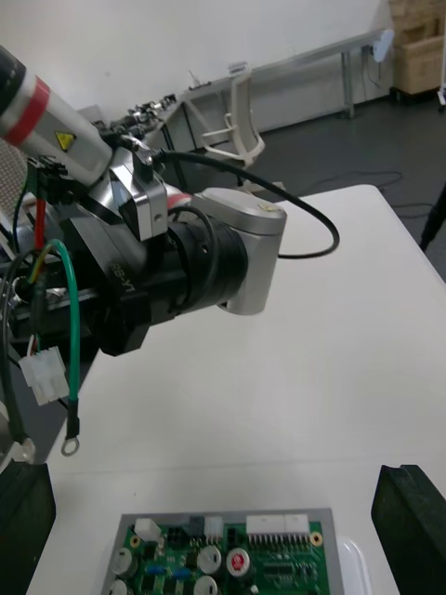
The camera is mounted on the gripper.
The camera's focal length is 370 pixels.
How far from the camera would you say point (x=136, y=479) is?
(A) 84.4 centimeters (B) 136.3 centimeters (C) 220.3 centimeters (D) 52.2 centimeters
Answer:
D
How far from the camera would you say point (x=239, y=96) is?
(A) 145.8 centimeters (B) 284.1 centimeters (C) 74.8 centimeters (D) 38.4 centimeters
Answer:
B
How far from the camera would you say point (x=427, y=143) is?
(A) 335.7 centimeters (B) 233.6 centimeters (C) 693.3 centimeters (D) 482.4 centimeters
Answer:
A
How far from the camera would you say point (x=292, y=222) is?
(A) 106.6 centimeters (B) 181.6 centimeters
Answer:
A
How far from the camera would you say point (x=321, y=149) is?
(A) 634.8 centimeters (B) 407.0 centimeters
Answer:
B
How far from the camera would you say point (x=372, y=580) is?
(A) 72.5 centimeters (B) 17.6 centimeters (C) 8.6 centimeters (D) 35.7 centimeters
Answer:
D
